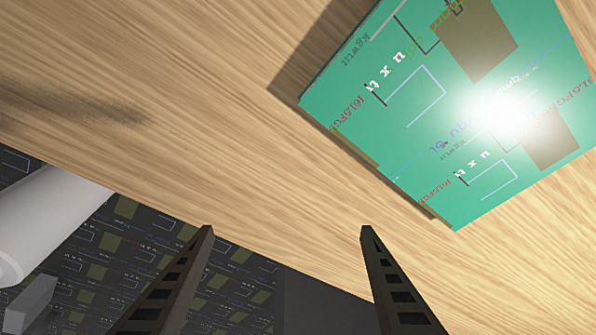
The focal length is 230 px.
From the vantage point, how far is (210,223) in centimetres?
24.8

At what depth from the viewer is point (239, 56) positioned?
0.163 m

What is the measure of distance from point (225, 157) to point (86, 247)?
186.7 cm

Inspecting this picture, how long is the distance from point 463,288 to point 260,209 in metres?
0.308

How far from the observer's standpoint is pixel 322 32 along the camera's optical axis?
156 millimetres

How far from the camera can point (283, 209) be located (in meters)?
0.239

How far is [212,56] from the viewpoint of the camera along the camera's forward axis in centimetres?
16.3

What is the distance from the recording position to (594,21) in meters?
0.156

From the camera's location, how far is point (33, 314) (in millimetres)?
1586

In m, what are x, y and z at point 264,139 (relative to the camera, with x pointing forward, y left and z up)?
(0.197, 0.028, 0.024)

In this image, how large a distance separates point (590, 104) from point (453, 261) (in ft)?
0.672

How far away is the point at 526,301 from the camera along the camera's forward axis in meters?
0.344

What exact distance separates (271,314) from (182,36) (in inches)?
87.30

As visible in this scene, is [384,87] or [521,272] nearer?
[384,87]

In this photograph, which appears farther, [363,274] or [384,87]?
[363,274]

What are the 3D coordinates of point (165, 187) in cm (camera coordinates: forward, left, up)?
(22.1, 12.6, -1.9)

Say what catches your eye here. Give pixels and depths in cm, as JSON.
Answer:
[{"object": "book", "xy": [458, 100], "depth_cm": 16.5}]

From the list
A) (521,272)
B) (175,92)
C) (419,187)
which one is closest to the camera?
(175,92)
